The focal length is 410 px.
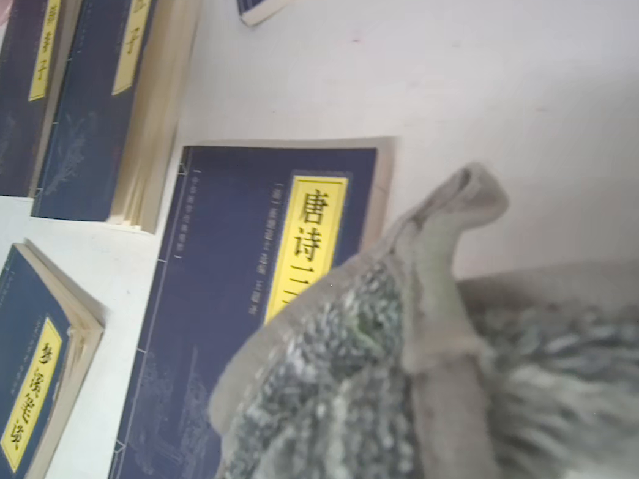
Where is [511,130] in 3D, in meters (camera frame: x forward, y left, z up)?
(0.168, -0.076, 0.040)

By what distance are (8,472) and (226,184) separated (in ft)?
0.780

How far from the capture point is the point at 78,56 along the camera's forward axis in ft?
1.007

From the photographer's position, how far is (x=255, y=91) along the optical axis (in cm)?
23.4

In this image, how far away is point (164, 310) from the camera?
0.236m

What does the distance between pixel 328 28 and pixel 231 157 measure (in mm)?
82

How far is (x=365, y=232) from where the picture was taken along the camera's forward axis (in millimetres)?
184

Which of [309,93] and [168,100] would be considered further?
[168,100]

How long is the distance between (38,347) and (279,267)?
194 millimetres

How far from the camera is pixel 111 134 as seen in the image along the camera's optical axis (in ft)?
0.841

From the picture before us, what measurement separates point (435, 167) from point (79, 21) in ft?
1.000

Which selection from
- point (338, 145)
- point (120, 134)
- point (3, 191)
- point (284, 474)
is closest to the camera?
point (284, 474)

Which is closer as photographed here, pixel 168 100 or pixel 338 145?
pixel 338 145

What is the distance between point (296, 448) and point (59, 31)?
0.374 metres

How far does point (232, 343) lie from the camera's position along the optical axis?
0.208m

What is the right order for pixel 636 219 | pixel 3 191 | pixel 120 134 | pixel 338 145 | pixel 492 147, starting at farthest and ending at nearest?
pixel 3 191
pixel 120 134
pixel 338 145
pixel 492 147
pixel 636 219

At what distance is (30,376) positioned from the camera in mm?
272

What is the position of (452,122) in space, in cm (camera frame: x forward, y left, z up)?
(18.0, -5.6, 4.7)

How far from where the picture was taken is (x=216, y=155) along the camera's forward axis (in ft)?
0.770

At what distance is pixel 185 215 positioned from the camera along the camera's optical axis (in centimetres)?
24.0

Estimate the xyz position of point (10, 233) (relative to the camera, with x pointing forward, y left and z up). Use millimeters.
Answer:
(331, 257, 5)

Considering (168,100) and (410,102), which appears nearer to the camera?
(410,102)

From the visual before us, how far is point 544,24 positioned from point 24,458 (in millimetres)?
365
